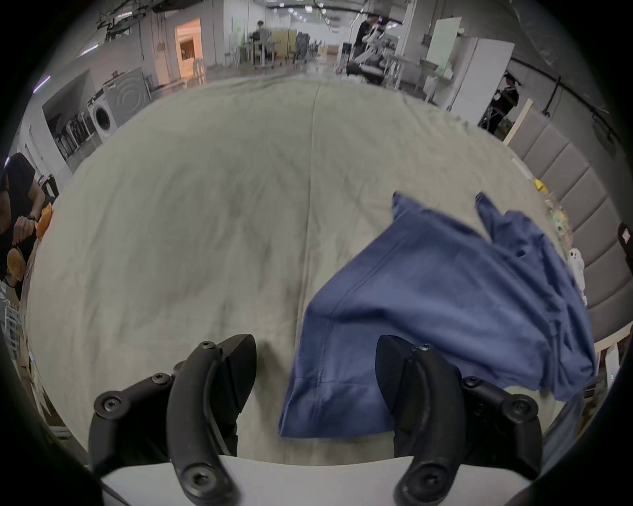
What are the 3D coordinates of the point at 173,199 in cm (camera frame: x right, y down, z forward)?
(-14.8, -5.7, 15.2)

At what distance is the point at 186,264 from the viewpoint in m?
0.123

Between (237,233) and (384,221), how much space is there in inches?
4.98

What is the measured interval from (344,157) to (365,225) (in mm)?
102

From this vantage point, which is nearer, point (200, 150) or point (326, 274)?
point (326, 274)

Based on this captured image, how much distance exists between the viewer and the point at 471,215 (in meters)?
0.187

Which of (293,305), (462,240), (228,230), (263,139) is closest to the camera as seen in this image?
(293,305)

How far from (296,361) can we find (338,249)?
8.5 centimetres

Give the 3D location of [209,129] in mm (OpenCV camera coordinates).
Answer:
(-172, -199, 226)

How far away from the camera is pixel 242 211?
0.151 meters

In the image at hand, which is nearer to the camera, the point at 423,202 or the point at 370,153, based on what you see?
the point at 423,202

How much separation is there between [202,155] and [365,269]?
234mm

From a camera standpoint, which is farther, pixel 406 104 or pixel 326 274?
pixel 406 104

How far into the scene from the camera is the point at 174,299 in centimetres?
10.9

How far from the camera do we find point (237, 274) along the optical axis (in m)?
0.124

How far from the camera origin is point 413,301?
0.140 meters

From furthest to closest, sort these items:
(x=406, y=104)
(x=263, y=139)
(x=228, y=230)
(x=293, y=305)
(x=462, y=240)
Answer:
(x=406, y=104) → (x=263, y=139) → (x=462, y=240) → (x=228, y=230) → (x=293, y=305)

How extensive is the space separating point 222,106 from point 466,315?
52.6 cm

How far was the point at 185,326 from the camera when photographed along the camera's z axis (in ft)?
0.336

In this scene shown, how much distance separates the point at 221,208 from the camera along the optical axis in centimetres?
15.1

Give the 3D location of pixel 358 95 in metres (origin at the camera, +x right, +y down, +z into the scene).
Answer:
(0.113, -0.431, 0.382)

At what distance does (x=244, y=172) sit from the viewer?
176 mm

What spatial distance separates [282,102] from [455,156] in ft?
1.185
